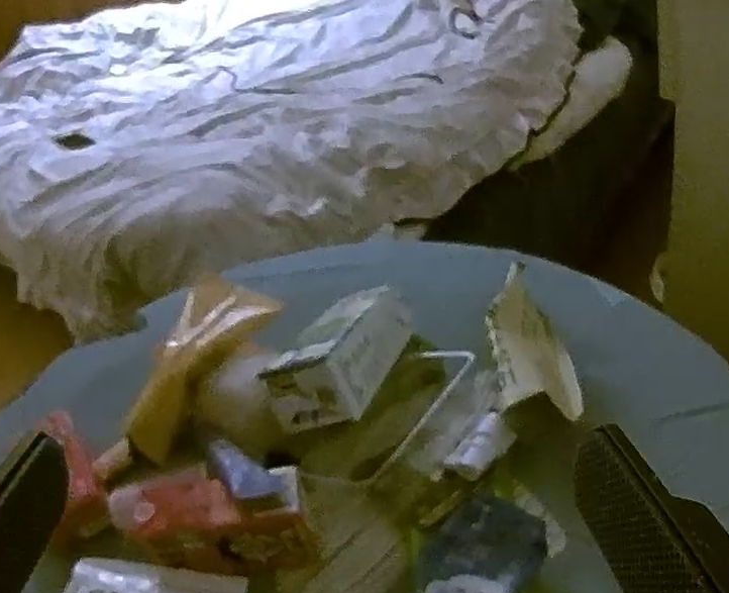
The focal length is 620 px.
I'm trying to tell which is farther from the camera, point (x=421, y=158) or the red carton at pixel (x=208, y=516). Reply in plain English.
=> Looking at point (x=421, y=158) and the red carton at pixel (x=208, y=516), the one further back is point (x=421, y=158).
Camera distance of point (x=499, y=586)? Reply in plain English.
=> The camera depth at point (x=499, y=586) is 257 mm.
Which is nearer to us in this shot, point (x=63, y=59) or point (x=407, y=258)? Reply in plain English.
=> For point (x=63, y=59) versus point (x=407, y=258), closer to the camera is point (x=407, y=258).
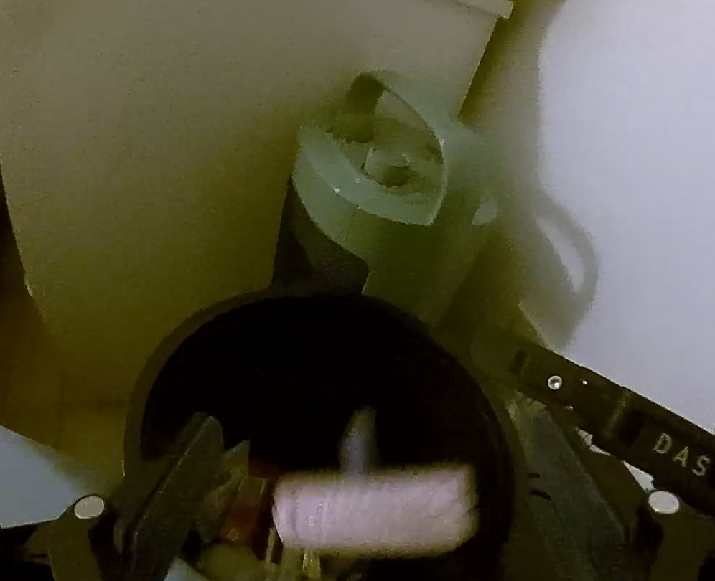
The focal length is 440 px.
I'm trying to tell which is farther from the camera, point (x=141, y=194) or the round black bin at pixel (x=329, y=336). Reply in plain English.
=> Looking at point (x=141, y=194) and the round black bin at pixel (x=329, y=336), the one further back is point (x=141, y=194).
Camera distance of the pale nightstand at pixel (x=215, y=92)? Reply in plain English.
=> The camera depth at the pale nightstand at pixel (x=215, y=92) is 408 mm.
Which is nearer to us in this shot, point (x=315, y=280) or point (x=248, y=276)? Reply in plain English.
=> For point (x=315, y=280) versus point (x=248, y=276), closer to the camera is point (x=315, y=280).
